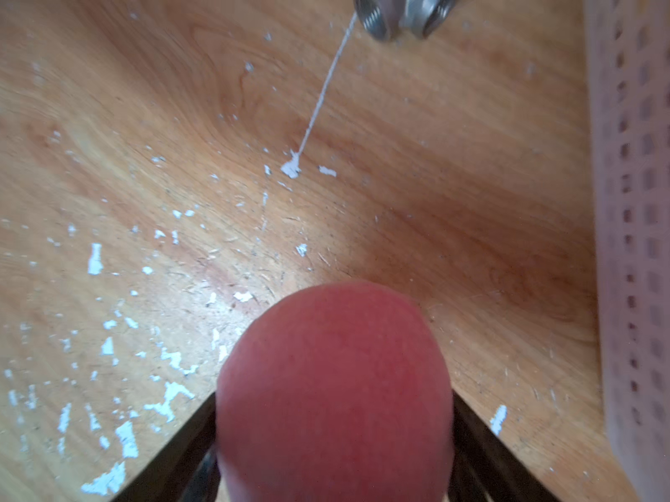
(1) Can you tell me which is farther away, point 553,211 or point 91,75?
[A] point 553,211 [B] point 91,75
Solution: [B] point 91,75
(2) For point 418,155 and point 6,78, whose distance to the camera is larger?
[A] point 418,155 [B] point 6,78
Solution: [B] point 6,78
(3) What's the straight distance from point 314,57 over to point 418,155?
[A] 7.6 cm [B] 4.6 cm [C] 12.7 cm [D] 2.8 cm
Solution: [A] 7.6 cm
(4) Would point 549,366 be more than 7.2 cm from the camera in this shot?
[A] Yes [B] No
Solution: [A] Yes
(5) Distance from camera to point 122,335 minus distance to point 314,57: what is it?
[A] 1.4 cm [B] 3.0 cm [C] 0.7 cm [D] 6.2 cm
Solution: [B] 3.0 cm
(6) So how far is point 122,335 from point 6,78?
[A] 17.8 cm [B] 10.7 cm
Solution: [A] 17.8 cm
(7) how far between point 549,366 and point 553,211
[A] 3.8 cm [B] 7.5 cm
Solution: [B] 7.5 cm
